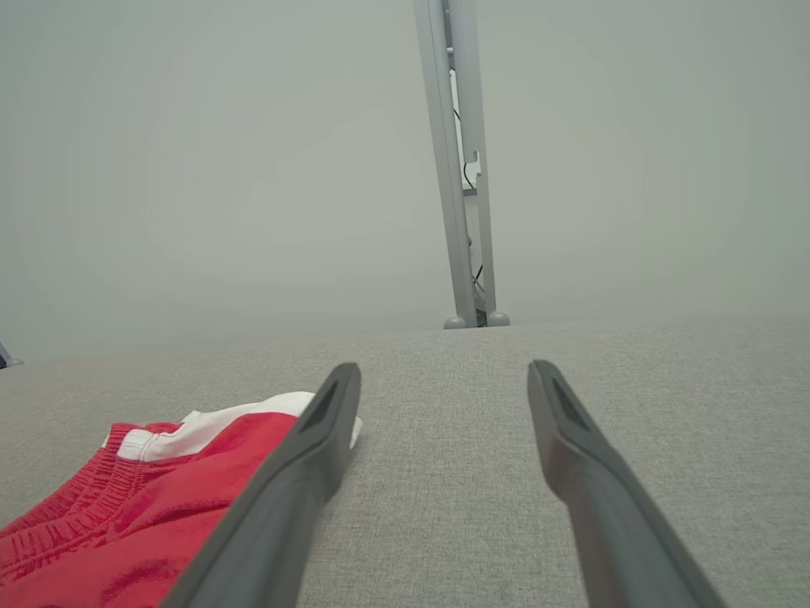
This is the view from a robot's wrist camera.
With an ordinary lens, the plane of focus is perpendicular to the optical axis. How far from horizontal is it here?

Approx. 68°

